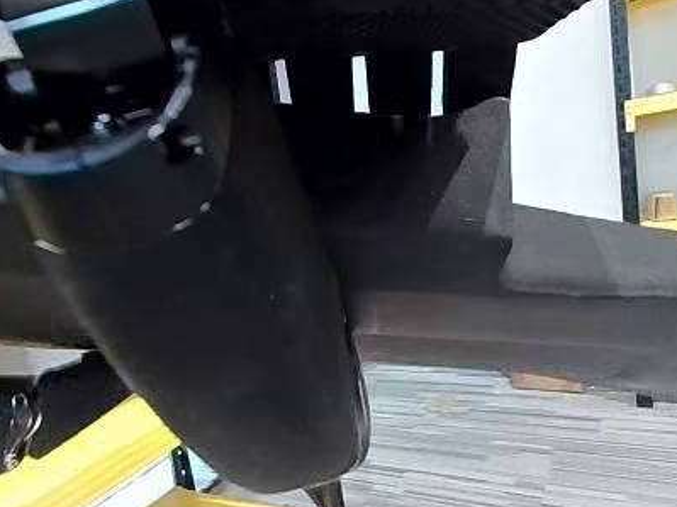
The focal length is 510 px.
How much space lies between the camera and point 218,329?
6.8cm

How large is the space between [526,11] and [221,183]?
0.141 feet

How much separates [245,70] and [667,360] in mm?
97

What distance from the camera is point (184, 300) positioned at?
0.065m

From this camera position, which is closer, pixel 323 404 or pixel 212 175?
pixel 212 175

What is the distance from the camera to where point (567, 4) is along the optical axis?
61mm

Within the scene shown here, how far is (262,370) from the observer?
7.3cm

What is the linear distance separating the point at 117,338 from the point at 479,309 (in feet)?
0.187

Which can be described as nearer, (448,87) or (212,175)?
(212,175)

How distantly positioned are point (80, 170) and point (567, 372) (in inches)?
3.73

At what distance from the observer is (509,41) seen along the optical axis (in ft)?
0.226

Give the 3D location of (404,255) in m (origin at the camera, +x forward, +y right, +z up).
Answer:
(0.083, 0.011, 0.000)

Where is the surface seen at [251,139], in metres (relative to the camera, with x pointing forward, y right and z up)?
(0.062, -0.010, 0.014)

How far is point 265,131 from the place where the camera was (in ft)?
0.210

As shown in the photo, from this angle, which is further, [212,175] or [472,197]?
[472,197]

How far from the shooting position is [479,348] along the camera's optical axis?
9.6cm

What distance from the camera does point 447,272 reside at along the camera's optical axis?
8.5cm

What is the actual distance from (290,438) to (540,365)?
0.171 ft

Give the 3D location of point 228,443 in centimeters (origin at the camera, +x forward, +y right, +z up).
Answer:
(8.2, -1.7, -3.0)

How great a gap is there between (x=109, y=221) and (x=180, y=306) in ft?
0.046

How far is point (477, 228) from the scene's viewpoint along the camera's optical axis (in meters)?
0.085
